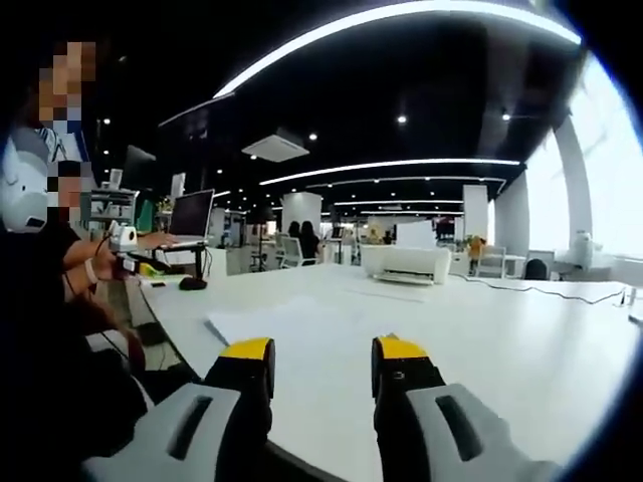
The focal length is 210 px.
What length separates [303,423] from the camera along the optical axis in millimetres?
152

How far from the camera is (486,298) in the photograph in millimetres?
541

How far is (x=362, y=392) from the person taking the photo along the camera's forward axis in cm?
20.4

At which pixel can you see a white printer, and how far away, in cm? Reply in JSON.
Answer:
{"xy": [406, 263], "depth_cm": 91.5}

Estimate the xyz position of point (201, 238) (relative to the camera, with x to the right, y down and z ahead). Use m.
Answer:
(-0.545, -0.024, 0.843)

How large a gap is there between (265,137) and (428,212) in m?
4.564

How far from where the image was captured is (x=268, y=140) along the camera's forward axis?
310.4 centimetres

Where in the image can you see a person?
(45, 301)

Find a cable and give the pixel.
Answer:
(542, 291)

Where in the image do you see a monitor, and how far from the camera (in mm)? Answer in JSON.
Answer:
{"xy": [191, 213], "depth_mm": 905}

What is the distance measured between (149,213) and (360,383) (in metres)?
1.791

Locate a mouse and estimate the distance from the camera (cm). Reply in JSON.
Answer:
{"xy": [193, 283], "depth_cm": 59.6}

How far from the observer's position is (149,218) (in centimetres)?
124.7

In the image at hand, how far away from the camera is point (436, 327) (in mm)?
380

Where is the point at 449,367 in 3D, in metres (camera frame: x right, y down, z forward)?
(0.188, 0.182, 0.231)

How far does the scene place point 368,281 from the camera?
0.891 metres

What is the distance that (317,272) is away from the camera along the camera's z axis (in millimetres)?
1092

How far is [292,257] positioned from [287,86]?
2644 mm

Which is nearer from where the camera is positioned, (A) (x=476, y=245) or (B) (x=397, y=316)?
(B) (x=397, y=316)

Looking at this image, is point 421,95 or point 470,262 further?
point 470,262

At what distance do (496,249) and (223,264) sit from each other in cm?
375.2

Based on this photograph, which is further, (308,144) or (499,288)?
(308,144)
